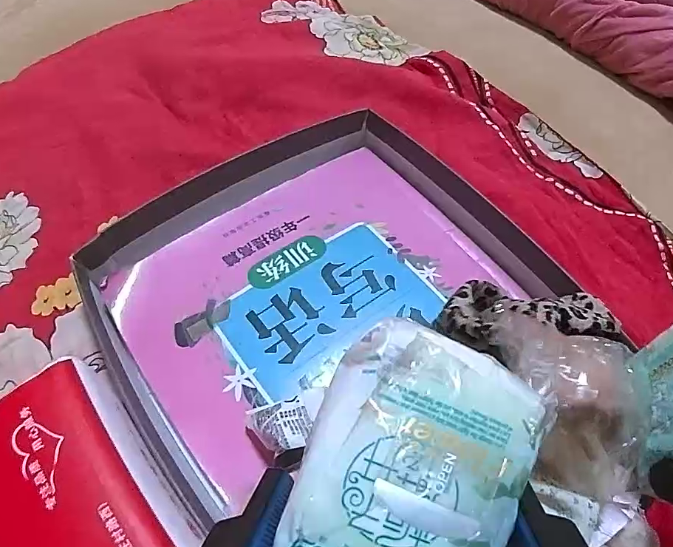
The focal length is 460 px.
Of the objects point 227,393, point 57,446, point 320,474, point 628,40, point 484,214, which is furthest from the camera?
point 628,40

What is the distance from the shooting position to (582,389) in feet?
0.429

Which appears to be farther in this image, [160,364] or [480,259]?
[480,259]

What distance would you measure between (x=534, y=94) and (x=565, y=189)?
0.163 m

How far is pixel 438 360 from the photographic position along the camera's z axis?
0.331 ft

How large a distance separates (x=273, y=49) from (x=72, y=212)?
0.761 ft

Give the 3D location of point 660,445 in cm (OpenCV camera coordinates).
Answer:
(13.3, 6.6, 14.2)

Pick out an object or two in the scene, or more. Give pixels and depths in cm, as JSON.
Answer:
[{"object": "pink book", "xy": [296, 273], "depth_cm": 26.6}, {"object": "fat green tissue pack", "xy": [408, 495], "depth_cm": 8.3}, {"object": "box", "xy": [224, 191], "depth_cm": 29.0}, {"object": "red flower blanket", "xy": [54, 89], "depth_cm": 39.5}, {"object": "red pack", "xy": [54, 495], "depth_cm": 11.8}]

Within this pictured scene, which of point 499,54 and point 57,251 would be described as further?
point 499,54

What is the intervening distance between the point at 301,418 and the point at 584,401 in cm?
11.3

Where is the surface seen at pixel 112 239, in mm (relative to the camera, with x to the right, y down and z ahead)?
(-136, -26, 253)

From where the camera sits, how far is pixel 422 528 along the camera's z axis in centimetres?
7.9

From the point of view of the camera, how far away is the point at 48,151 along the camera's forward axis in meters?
0.343

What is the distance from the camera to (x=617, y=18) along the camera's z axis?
43.1cm

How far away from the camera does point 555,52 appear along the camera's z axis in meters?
0.497

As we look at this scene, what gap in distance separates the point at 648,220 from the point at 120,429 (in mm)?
368

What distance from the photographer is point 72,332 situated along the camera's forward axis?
0.243 meters

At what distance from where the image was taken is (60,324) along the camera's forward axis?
0.802ft
